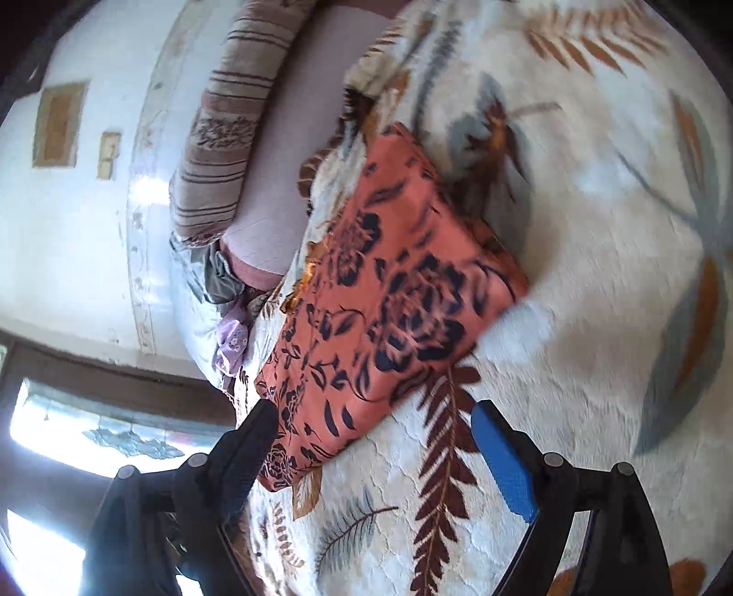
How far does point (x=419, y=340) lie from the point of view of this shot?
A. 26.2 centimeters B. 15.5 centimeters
B

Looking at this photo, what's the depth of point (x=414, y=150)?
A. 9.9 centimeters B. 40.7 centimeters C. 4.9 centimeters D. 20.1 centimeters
D

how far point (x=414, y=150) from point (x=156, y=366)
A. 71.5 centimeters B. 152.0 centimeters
B

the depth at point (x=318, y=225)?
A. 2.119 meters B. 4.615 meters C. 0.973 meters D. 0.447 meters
D

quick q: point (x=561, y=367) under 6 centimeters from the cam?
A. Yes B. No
B

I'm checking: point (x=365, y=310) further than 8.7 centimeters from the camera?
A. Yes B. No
A

